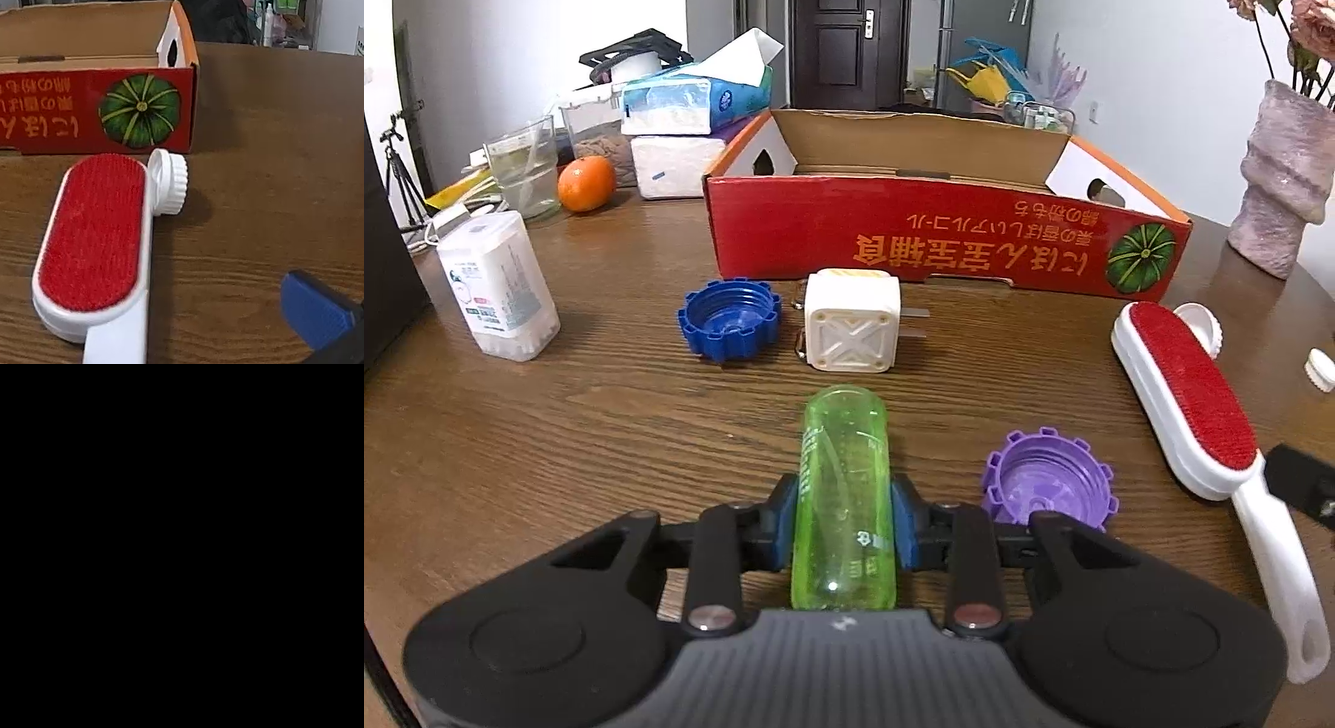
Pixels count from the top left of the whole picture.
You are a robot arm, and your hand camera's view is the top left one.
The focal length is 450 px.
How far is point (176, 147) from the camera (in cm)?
33.4
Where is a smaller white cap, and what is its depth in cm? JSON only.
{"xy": [169, 182], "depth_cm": 25.3}
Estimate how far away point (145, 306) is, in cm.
18.9
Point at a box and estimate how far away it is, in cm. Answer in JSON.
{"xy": [15, 119], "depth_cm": 32.0}
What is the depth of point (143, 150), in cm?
33.5
